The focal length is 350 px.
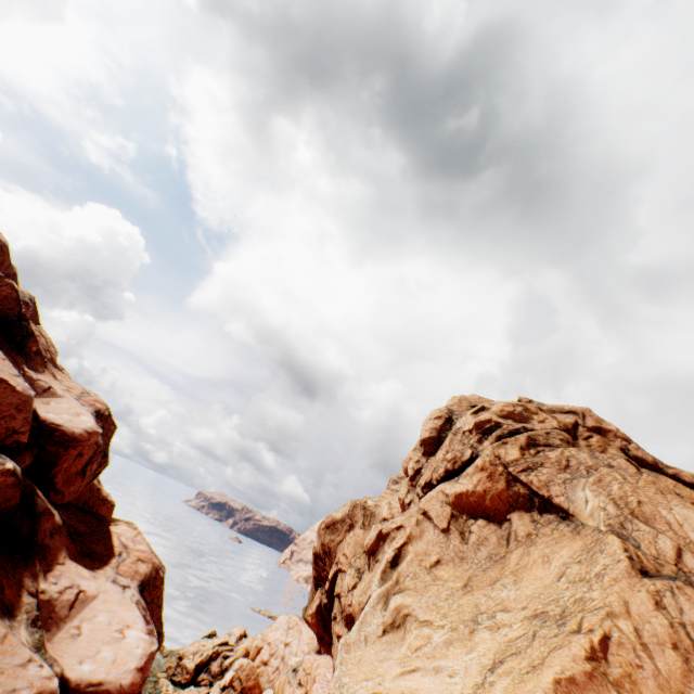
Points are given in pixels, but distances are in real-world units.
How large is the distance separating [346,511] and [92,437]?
2491cm

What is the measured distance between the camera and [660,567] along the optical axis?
52.7 feet

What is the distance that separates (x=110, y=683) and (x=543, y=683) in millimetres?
19161

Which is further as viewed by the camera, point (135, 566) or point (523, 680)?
point (135, 566)

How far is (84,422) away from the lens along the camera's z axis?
2630 cm

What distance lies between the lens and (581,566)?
16.0 metres

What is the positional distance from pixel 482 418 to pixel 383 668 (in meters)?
16.2

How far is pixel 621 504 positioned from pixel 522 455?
532cm

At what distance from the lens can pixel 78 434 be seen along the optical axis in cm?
2500

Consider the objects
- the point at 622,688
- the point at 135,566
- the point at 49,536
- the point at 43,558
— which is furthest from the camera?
the point at 135,566

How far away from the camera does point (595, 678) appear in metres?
12.0

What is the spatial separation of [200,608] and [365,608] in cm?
7126

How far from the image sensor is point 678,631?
13.5 metres

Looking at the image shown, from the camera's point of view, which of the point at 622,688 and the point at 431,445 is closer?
the point at 622,688

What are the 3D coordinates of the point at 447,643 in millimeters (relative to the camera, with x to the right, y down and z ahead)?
(4094, 12106, 14164)

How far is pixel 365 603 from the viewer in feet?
60.3

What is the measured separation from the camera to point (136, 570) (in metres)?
23.9

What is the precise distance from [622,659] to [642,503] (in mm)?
9837

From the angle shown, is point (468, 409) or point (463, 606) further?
point (468, 409)

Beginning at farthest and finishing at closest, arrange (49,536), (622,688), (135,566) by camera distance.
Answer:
(135,566) > (49,536) > (622,688)

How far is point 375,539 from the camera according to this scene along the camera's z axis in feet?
68.7

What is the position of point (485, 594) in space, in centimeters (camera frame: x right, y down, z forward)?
(646, 1157, 1620)

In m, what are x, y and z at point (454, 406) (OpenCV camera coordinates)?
(9.29, 5.09, 29.89)
